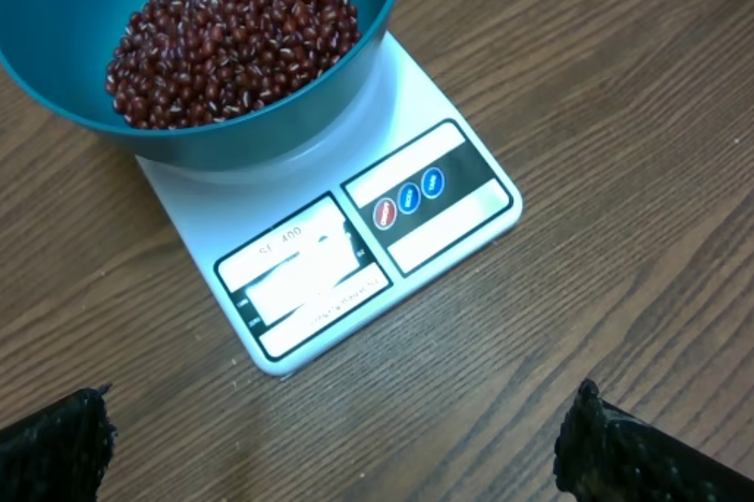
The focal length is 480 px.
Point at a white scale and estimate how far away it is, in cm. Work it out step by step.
Location: (323, 231)
Edge pixels: (202, 273), (461, 117)
Size in pixels = √((461 - 202)² + (273 - 117)²) = 302 px
True size ≈ 15.1 cm
Distance from the camera = focal length · true size / size in pixels = 480 · 15.1 / 302 = 24.0 cm
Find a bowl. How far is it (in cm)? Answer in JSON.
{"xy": [56, 22], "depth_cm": 21.2}
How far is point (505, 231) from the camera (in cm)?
23.4
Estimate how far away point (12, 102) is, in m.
0.292
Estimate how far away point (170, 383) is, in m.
0.232
